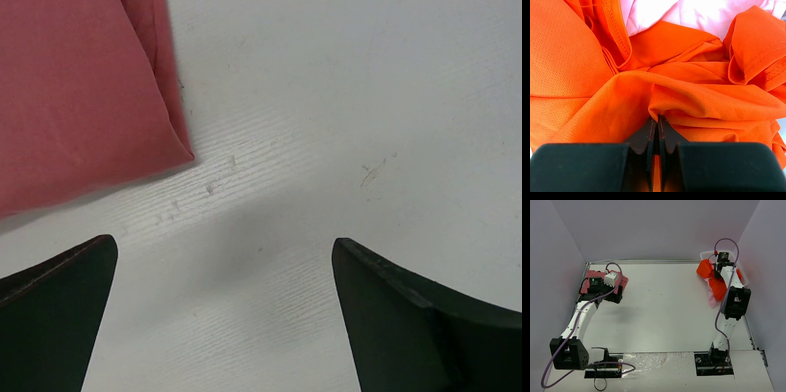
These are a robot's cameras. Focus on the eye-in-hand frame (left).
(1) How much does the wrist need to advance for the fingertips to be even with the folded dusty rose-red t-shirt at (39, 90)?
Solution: Still 129 millimeters.
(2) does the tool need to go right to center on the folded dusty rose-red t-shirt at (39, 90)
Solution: No
